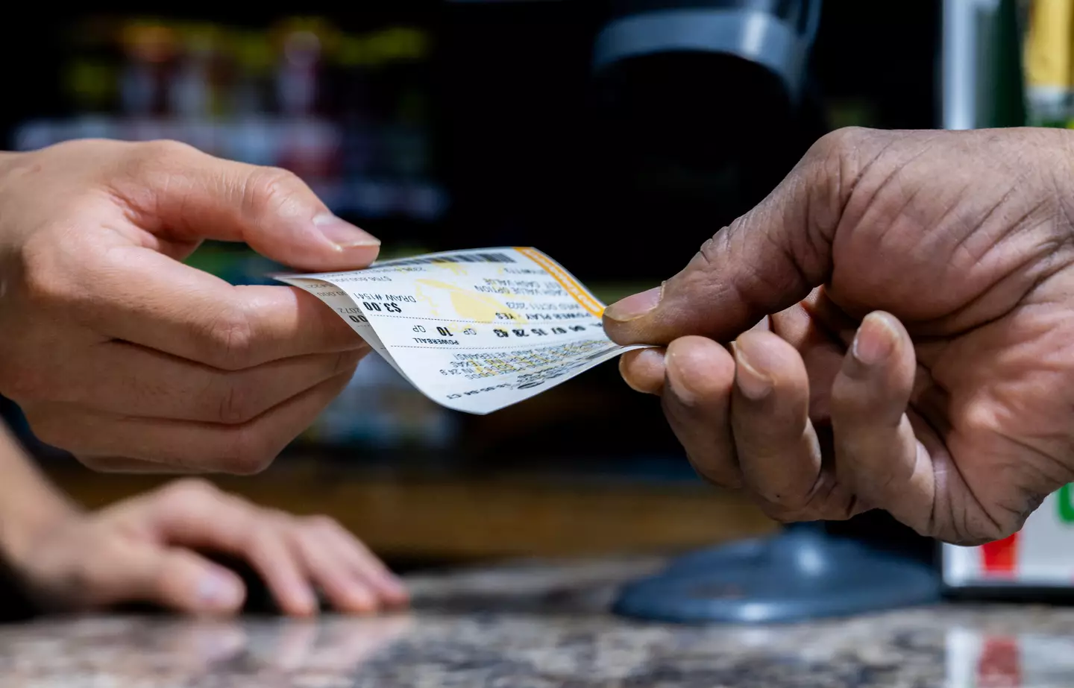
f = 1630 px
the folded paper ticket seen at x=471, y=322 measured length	10.0 centimetres
